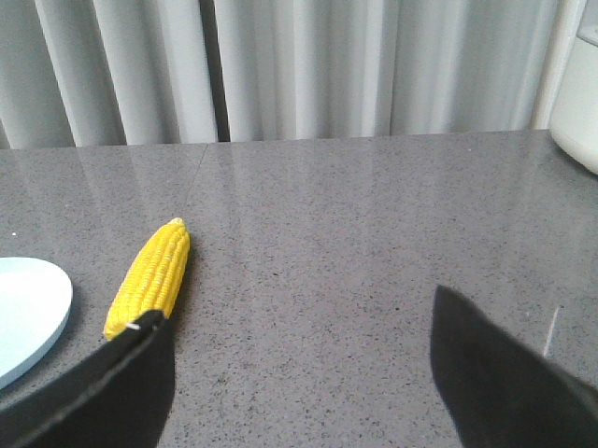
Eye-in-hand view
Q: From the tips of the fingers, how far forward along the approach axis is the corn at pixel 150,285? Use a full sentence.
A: The forward distance from the fingertips along the gripper's pointing direction to the corn at pixel 150,285 is 0.246 m.
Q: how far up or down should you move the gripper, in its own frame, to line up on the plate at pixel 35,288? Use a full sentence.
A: The up/down move of the end effector in its own frame that lines it up with the plate at pixel 35,288 is 0.158 m down.
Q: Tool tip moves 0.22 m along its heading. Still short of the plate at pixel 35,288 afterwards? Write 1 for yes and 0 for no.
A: 1
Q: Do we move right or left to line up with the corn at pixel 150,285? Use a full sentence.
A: The lateral correction needed for the corn at pixel 150,285 is to the left.
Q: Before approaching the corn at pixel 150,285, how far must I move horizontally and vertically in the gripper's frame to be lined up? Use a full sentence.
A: The in-plane displacement from the gripper axis to the corn at pixel 150,285 amounts to 0.128 m left and 0.123 m down.
